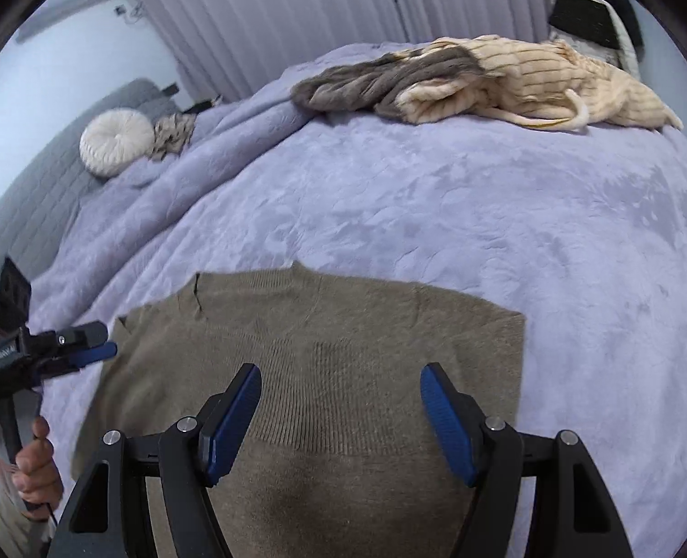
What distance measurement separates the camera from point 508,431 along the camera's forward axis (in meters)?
0.07

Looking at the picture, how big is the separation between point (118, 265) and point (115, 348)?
0.26 meters

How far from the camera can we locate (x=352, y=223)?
26.7cm

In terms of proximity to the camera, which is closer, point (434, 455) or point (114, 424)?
point (434, 455)

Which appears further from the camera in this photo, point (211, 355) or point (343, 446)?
point (211, 355)

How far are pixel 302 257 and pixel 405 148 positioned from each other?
187 mm

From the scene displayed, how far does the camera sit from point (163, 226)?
0.42 meters

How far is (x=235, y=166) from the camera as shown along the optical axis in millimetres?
461

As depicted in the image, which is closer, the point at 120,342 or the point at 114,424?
the point at 114,424

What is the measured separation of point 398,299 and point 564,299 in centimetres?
12.5

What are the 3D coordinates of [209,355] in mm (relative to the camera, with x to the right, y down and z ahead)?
(-120, 68, 226)

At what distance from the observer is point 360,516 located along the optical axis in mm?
116

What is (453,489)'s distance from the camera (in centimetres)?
11.0

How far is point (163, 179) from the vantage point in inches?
16.62

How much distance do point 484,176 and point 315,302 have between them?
0.20 meters

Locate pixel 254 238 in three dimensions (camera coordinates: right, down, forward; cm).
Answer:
(-9.9, -4.6, 29.8)

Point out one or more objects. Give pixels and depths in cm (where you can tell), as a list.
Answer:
- round white pillow (114, 141)
- grey headboard (27, 184)
- blanket (438, 202): 23.9 cm

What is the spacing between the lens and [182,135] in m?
0.87
